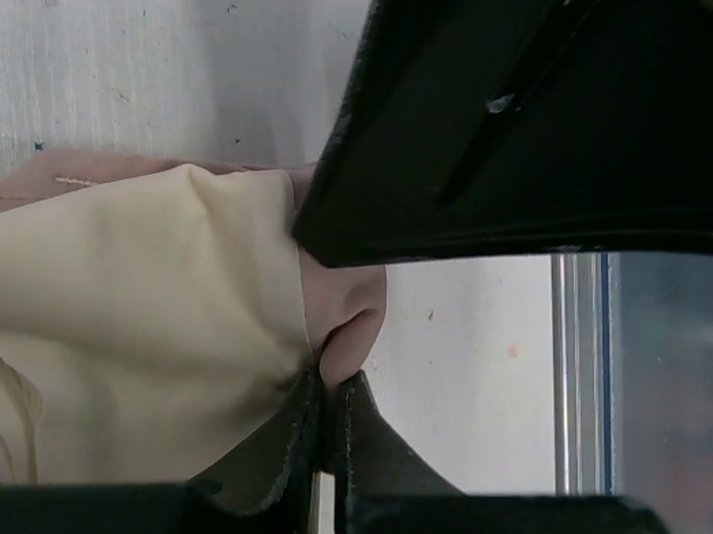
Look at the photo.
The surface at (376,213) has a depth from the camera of 0.102 meters.
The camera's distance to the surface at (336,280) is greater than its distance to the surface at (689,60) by 0.067 meters.
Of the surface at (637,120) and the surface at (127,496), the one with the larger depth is the surface at (637,120).
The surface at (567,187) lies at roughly 0.083 meters from the camera.
